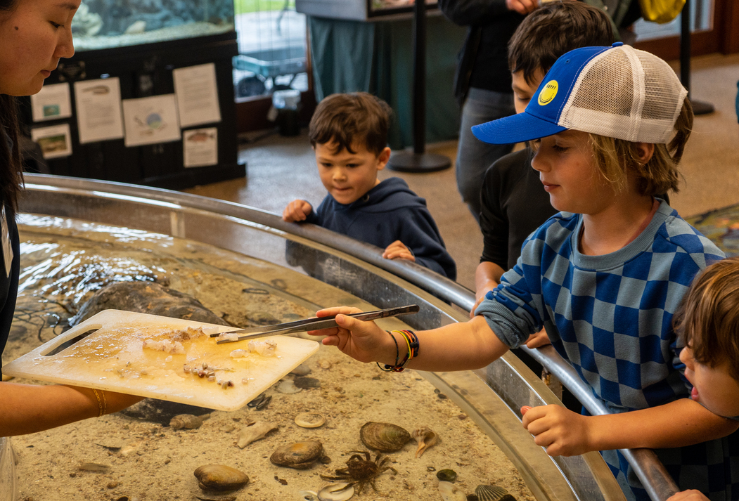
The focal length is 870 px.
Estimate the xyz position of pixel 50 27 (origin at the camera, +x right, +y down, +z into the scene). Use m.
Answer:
(-0.42, -0.30, 1.13)

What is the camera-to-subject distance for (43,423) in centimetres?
117

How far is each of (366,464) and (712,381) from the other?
64 centimetres

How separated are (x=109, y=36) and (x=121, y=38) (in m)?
0.08

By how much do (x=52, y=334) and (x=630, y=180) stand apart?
1.31m

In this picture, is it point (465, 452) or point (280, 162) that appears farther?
point (280, 162)

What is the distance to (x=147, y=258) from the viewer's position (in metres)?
2.34

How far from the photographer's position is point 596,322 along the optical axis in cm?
137

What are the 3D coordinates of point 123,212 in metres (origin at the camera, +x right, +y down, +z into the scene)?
(-0.70, -0.11, 2.46)

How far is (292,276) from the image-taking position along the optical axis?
2.21 m

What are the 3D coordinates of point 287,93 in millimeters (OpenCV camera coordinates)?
(-643, -1223, 6782)

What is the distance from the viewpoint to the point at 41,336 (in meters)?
1.98

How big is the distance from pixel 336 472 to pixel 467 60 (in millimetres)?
1966

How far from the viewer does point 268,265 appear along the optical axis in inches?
89.0

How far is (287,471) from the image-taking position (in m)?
1.55

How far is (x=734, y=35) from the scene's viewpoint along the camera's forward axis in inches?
341

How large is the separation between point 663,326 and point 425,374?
0.61 metres

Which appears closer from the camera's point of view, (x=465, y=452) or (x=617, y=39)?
(x=465, y=452)

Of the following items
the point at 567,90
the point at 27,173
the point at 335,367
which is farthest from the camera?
the point at 27,173

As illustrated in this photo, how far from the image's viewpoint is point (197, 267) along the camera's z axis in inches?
90.7

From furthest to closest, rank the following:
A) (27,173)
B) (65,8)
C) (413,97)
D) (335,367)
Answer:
1. (413,97)
2. (27,173)
3. (335,367)
4. (65,8)

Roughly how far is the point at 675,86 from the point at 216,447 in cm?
101

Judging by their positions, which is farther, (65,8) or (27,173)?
(27,173)
